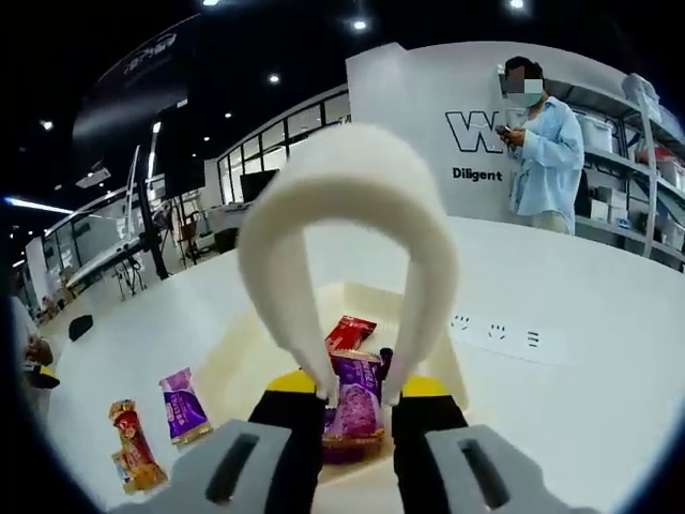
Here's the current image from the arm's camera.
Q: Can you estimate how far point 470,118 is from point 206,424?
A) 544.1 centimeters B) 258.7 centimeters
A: B
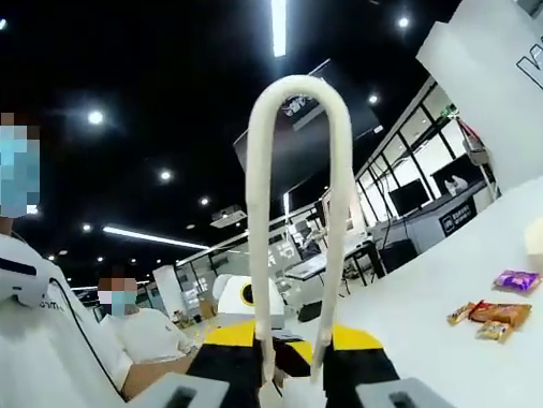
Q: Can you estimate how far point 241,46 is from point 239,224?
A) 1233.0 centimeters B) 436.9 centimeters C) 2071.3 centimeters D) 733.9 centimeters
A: B
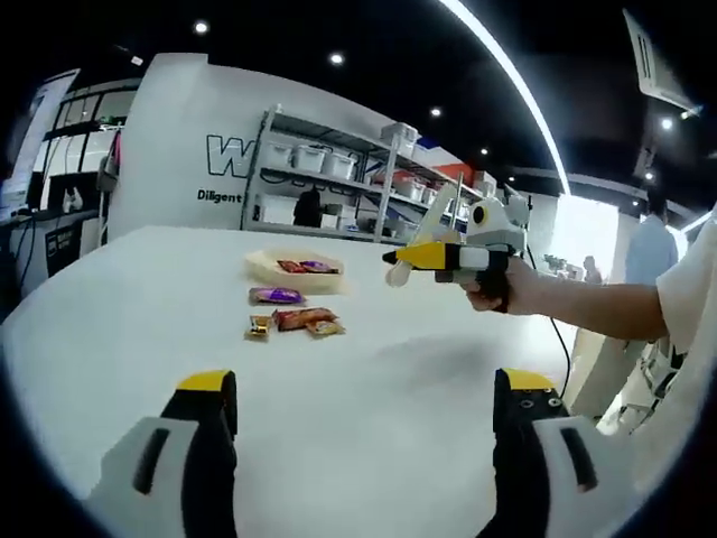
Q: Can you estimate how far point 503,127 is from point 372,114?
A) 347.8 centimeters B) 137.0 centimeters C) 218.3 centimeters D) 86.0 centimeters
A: C
